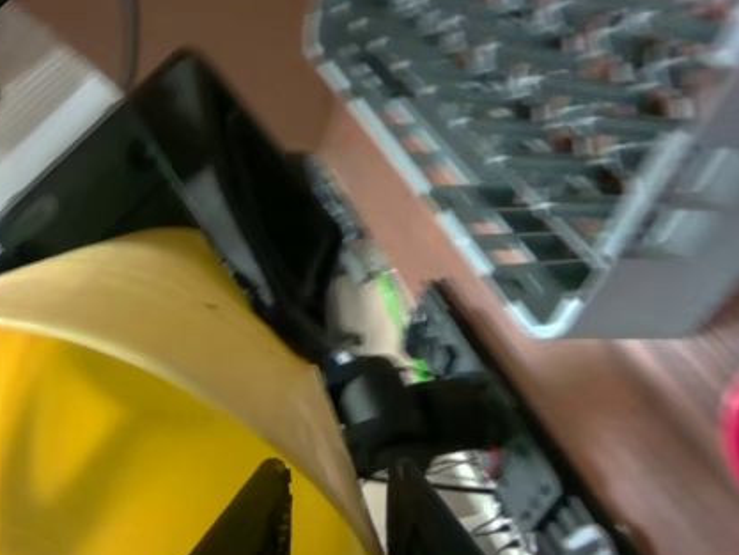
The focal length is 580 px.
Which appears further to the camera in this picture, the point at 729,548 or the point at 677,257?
the point at 729,548

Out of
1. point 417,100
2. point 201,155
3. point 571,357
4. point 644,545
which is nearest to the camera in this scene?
point 201,155

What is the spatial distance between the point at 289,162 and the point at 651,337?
28.2 cm

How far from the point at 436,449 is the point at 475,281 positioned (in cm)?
17.6

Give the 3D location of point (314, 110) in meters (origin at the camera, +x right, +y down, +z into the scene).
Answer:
(-0.080, -0.241, 0.827)

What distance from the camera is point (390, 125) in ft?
1.71

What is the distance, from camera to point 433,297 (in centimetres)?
58.8

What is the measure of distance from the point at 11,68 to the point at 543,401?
0.44 m

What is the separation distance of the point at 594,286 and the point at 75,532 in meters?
0.26

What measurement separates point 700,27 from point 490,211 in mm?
173

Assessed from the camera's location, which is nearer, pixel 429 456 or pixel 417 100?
pixel 429 456

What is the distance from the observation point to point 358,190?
781mm

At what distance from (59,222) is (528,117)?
398 mm

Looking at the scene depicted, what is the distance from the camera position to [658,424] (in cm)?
38.0

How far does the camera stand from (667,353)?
37.3 centimetres

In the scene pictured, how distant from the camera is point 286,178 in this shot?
14.5 centimetres

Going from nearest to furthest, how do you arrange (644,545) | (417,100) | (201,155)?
(201,155) < (644,545) < (417,100)

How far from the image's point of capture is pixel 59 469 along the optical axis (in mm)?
124

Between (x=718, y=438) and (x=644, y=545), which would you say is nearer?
(x=718, y=438)

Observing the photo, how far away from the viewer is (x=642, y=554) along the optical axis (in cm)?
39.5

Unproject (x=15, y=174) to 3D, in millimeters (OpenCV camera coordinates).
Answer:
(-95, -28, 148)

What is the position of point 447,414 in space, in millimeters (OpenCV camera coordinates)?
(60, 107, 457)

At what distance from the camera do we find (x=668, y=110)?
14.20 inches
